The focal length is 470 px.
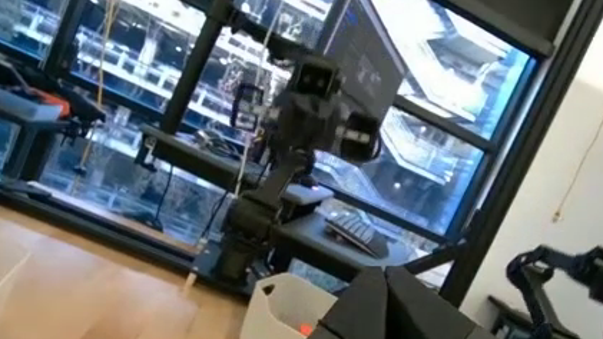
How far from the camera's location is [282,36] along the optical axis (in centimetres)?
130.1

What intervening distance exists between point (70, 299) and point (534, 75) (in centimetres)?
360.0

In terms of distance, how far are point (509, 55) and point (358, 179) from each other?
1.502 meters

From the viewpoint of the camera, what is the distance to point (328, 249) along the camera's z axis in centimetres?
111.3

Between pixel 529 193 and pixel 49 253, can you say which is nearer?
pixel 49 253

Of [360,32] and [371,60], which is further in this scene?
[371,60]

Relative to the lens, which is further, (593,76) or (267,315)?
(593,76)

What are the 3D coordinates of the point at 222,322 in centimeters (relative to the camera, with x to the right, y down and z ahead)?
(-10.9, 21.4, 64.1)

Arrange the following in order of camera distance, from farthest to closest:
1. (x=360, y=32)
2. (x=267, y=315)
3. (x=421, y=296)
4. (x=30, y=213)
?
(x=360, y=32) → (x=30, y=213) → (x=267, y=315) → (x=421, y=296)

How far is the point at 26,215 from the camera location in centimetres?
73.2

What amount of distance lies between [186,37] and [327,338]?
3.617 metres

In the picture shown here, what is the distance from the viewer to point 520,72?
3521mm

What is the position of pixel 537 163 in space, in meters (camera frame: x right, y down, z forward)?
(1.569, -0.040, 2.960)

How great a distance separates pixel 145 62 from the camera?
3463 mm

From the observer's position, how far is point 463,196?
3618mm

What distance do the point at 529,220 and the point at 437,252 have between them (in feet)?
8.463

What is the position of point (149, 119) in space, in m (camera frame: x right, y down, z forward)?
(-1.088, -0.355, 3.485)

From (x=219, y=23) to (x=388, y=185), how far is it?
254.1 cm

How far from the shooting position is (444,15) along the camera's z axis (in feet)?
11.415

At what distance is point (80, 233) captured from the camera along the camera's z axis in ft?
2.432

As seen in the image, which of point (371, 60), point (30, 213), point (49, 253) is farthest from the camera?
point (371, 60)

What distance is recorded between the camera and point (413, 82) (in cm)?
353.3

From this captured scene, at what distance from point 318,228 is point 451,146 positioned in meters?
2.602
